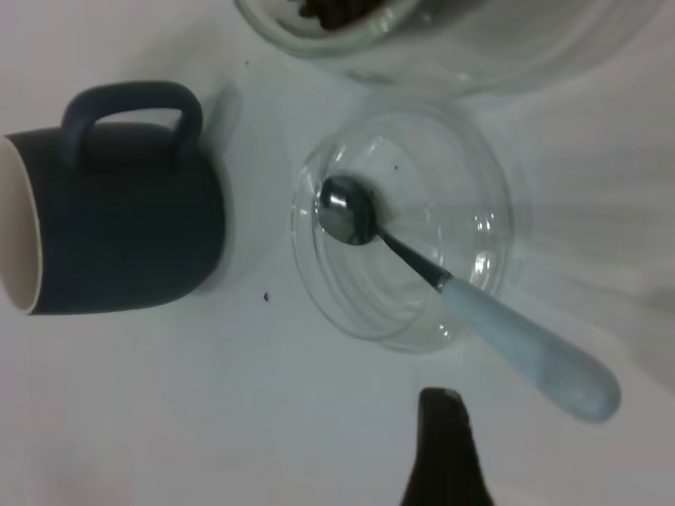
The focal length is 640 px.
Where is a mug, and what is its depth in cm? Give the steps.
Pixel: (113, 211)
Edges: (97, 87), (118, 310)
Span in pixels = √((118 − 97)² + (310 − 87)²) = 224 px
Actual span ≈ 10.1 cm
Depth = focal length × actual span ÷ span in pixels = 640 × 10.1 ÷ 224 = 28.9 cm
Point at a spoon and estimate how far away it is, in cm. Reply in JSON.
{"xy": [580, 384], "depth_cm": 13.4}
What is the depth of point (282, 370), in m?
0.296
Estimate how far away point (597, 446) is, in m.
0.185
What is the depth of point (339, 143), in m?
0.248
